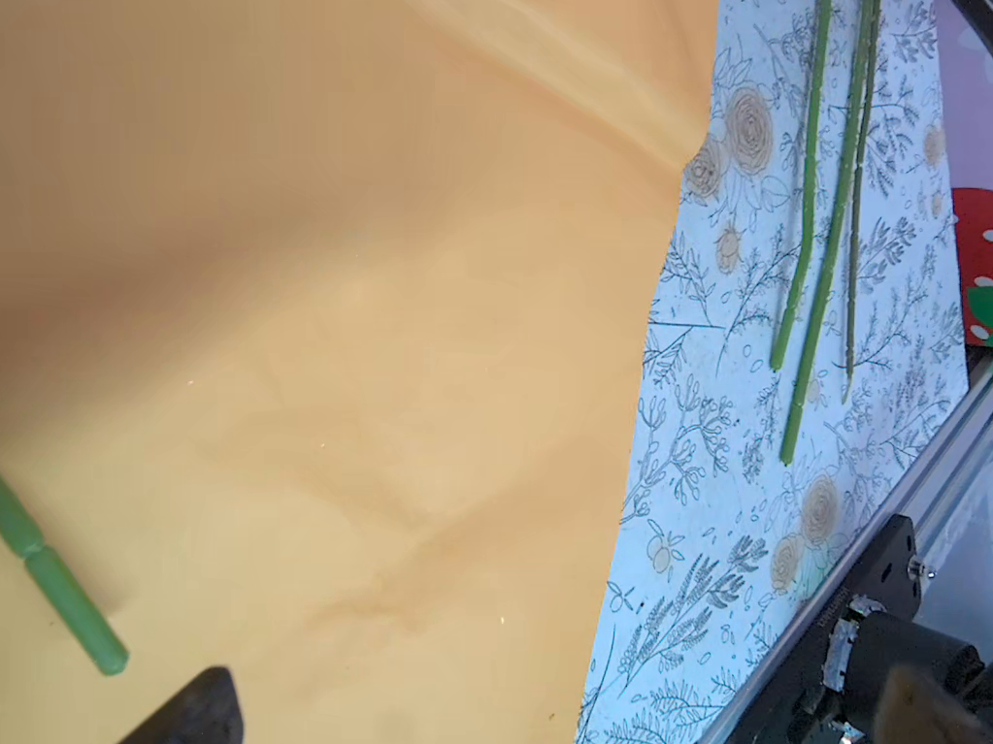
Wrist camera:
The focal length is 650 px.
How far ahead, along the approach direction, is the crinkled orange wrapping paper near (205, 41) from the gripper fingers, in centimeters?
Approximately 11.0 centimeters.
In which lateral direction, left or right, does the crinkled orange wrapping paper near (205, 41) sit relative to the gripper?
Left.
